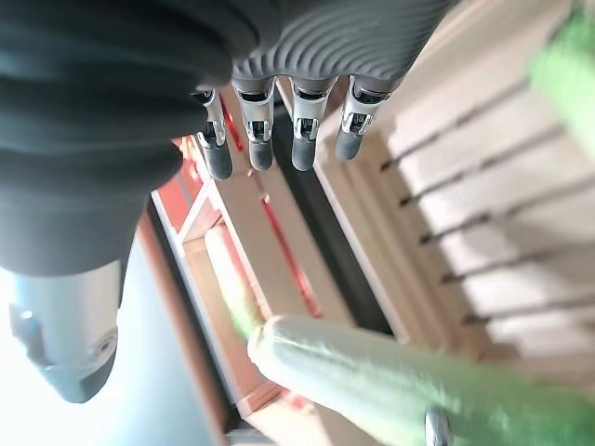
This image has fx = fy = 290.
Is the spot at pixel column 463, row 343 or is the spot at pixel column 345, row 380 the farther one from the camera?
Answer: spot at pixel column 463, row 343
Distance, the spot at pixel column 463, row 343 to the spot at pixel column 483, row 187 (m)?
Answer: 0.256
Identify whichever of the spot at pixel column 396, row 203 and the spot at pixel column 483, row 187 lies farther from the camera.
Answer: spot at pixel column 396, row 203
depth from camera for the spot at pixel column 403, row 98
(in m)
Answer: 0.455
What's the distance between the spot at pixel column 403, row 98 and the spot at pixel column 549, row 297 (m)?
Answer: 0.361
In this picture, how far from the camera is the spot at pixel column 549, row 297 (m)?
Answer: 0.429
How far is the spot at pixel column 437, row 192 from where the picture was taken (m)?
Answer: 0.504
